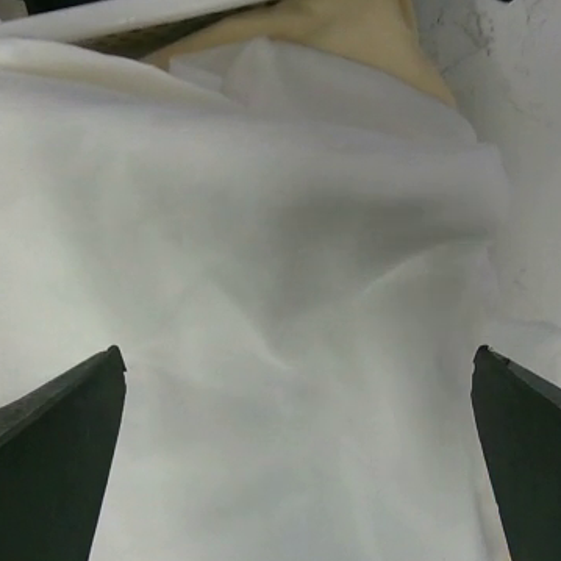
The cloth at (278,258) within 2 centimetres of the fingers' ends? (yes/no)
no
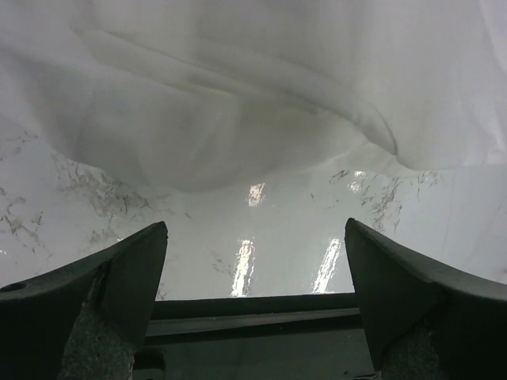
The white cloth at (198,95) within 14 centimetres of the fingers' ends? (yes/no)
yes
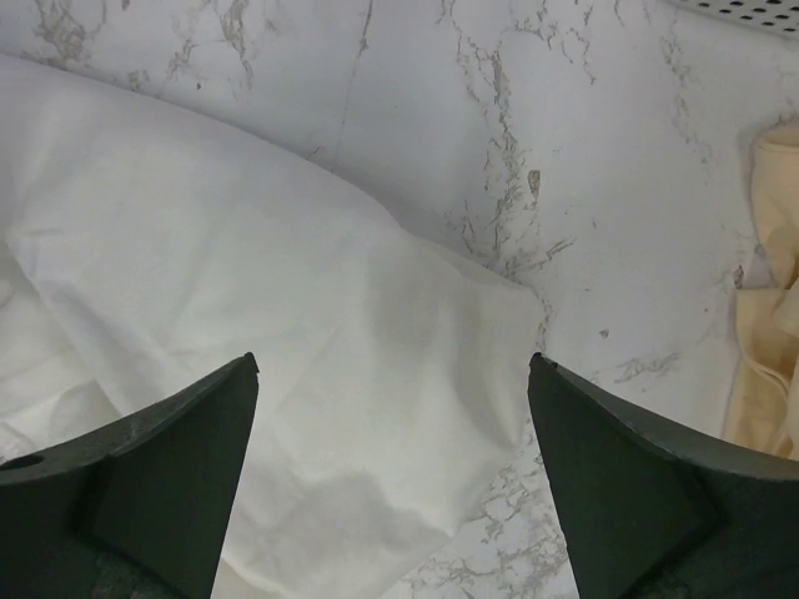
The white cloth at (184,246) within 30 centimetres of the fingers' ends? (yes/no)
yes
